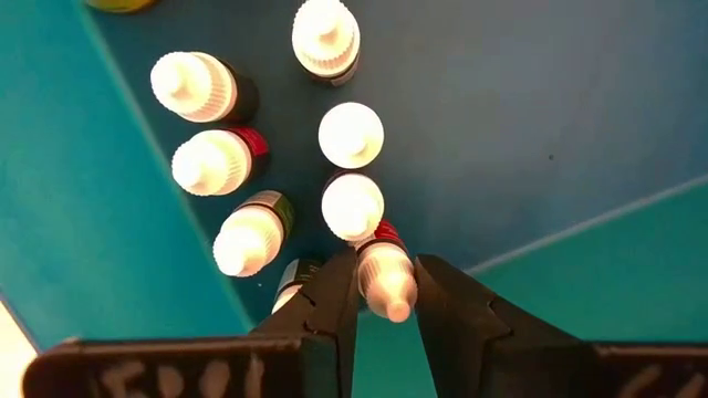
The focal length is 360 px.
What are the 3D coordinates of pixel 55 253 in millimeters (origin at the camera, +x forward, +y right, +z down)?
(134, -114, 19)

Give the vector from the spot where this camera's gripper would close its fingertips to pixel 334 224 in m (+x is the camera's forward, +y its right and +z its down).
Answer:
(-0.015, -0.016, -0.013)

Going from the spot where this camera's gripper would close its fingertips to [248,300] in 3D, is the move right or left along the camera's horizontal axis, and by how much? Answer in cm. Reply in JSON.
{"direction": "left", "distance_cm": 5.3}

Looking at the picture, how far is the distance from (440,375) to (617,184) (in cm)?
10.8

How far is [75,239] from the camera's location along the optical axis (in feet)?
0.436

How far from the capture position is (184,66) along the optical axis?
0.268ft

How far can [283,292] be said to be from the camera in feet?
0.374

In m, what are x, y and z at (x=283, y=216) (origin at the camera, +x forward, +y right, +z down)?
(0.116, -0.024, 0.004)

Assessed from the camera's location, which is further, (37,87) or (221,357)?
(37,87)

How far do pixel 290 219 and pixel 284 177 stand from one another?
0.056 ft

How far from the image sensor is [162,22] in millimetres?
118

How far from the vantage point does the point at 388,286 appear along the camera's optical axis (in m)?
0.090

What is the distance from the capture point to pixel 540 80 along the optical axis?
128 millimetres

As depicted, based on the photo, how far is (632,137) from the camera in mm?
133

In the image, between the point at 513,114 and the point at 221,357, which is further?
the point at 513,114

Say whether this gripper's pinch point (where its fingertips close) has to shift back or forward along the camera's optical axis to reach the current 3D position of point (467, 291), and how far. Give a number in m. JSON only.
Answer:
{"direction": "back", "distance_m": 0.033}

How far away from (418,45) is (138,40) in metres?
0.095

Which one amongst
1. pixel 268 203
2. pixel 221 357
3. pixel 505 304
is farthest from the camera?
pixel 268 203

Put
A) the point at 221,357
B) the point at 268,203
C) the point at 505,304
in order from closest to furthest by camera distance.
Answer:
the point at 221,357 → the point at 505,304 → the point at 268,203

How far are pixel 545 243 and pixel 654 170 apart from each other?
0.049 m

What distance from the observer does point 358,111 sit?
9.7 centimetres

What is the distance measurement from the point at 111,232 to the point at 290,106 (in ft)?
0.270

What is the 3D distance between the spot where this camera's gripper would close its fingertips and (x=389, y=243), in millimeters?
8

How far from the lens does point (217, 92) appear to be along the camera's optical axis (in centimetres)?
9.0

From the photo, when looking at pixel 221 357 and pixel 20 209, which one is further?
pixel 20 209

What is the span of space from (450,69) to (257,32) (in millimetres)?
68

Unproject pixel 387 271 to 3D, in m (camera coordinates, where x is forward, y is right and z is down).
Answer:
(0.093, 0.008, 0.018)
